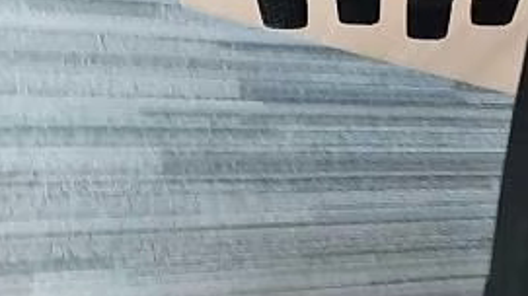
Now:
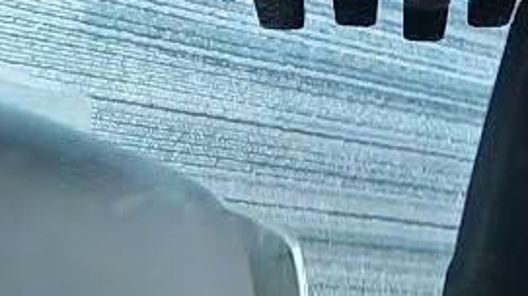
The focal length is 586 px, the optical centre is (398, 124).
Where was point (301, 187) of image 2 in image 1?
[344, 267]
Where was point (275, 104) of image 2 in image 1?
[314, 204]
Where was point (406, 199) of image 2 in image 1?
[429, 261]
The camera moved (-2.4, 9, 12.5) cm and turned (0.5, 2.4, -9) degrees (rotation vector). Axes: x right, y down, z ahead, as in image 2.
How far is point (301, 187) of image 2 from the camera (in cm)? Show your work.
Match in image 1: (344, 267)
Lens distortion: small
Without the rotation = (344, 267) rotated by (-0.5, -2.4, 9) degrees = (297, 261)
Parallax in y = 261 − 187 = 74 px
Pixels from centre = 261 − 124 = 137 px
Depth = (focal length × move down − pixels from centre × move ahead) ÷ parallax = (586 × 9 − 137 × 12.5) ÷ 74 = (5274 − 1712.5) ÷ 74 = 3561.5 ÷ 74 = 48.1 cm
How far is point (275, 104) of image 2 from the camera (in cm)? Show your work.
Match in image 1: (314, 204)
Lens distortion: small
Without the rotation = (314, 204) rotated by (-0.5, -2.4, 9) degrees = (277, 194)
Parallax in y = 194 − 104 = 90 px
Pixels from centre = 194 − 124 = 70 px
Depth = (focal length × move down − pixels from centre × move ahead) ÷ parallax = (586 × 9 − 70 × 12.5) ÷ 90 = (5274 − 875) ÷ 90 = 4399 ÷ 90 = 48.9 cm
